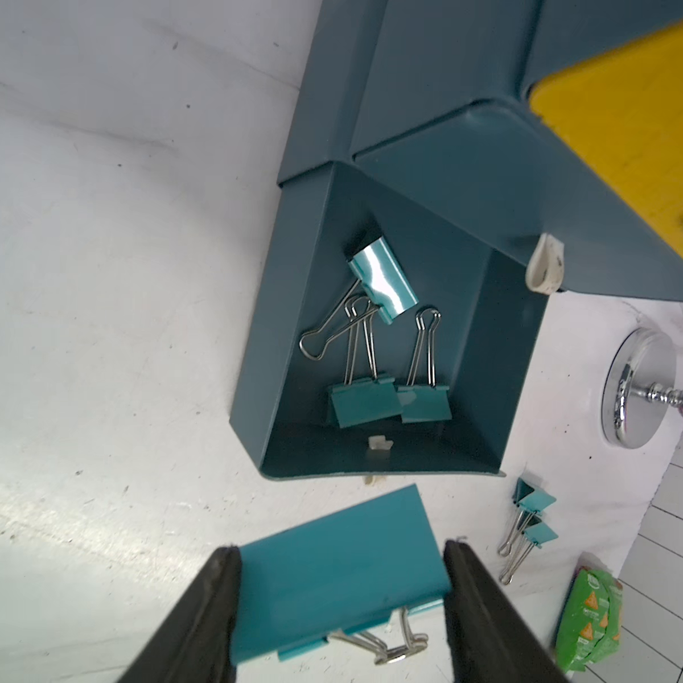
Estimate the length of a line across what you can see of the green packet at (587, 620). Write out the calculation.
Physical size ≈ 7.8 cm
Endpoints: (562, 617), (619, 624)
Size in the image = √((619 − 562)² + (624 − 617)²) = 57 px
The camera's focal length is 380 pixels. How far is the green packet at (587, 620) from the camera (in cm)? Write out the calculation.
Distance from the camera = focal length × physical size / size in the image = 380 × 7.8 / 57 = 52.0 cm
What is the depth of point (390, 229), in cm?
26.1
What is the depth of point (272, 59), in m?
0.205
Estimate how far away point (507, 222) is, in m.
0.166
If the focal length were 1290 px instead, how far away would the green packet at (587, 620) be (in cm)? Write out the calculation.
Distance from the camera = focal length × physical size / size in the image = 1290 × 7.8 / 57 = 176.5 cm
